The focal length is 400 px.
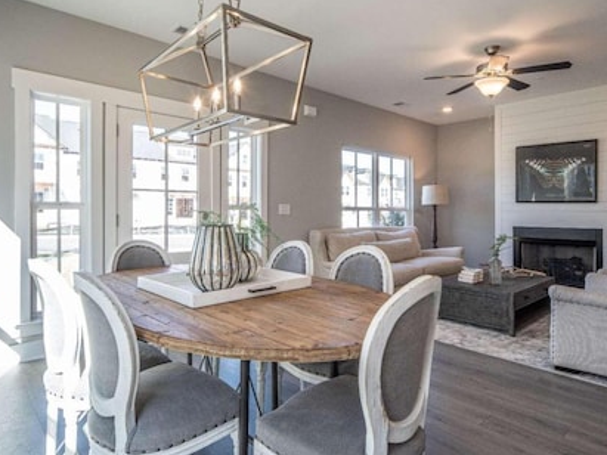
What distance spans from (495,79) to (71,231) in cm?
402

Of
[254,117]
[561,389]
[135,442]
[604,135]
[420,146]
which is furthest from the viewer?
[420,146]

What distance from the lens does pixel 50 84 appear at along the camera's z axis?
3131mm

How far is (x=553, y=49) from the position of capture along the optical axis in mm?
3803

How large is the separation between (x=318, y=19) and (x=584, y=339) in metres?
3.15

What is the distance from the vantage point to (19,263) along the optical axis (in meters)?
3.09

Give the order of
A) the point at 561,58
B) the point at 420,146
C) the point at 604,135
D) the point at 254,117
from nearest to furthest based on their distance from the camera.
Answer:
the point at 254,117 → the point at 561,58 → the point at 604,135 → the point at 420,146

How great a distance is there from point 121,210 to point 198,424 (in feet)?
8.79

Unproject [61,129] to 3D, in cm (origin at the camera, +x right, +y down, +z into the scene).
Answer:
(-204, -84, 335)

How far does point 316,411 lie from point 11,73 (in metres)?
3.29

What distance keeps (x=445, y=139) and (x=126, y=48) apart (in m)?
5.64

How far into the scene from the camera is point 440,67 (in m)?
4.36

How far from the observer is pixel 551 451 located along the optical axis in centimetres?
196

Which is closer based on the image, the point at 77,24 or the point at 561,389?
the point at 561,389

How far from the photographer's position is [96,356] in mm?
1354

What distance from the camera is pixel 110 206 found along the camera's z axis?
139 inches

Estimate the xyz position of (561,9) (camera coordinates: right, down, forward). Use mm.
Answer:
(2072, -1750, 3044)

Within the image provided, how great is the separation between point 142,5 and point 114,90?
78 cm

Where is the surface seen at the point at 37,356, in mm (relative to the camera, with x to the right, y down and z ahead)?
(-2069, 996, 3211)

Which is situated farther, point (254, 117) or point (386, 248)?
point (386, 248)

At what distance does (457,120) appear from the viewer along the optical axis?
6.94 meters

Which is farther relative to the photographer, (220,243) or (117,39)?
(117,39)

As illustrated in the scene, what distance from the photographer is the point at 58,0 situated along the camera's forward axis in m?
3.01
